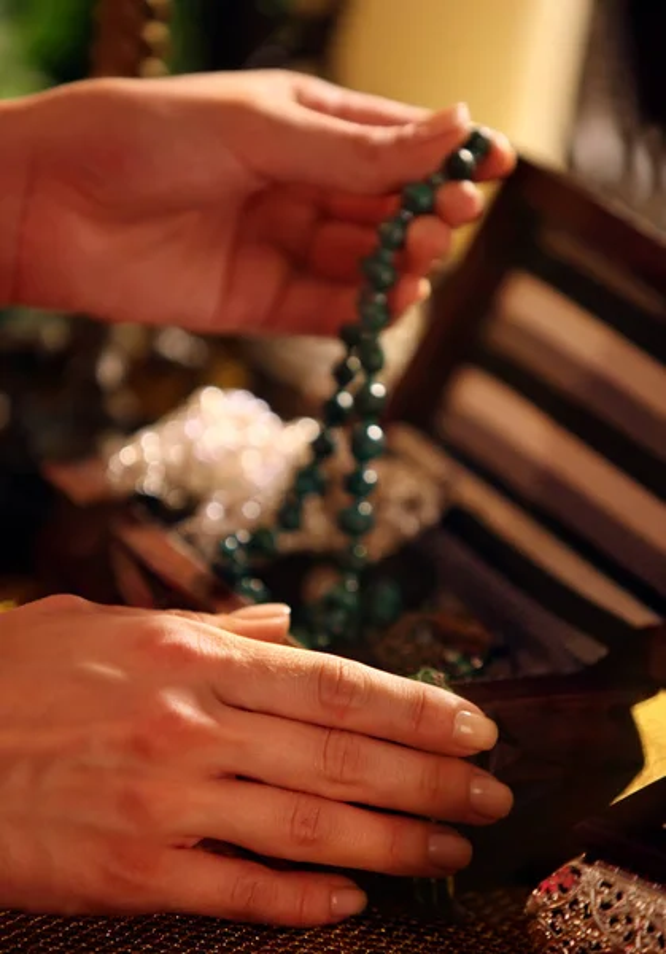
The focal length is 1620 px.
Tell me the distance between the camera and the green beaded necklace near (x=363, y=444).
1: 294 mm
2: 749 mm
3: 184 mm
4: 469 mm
4
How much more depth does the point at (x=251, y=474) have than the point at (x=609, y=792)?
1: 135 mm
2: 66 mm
1
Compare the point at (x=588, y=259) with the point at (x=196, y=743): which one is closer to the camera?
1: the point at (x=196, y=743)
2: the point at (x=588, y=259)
1
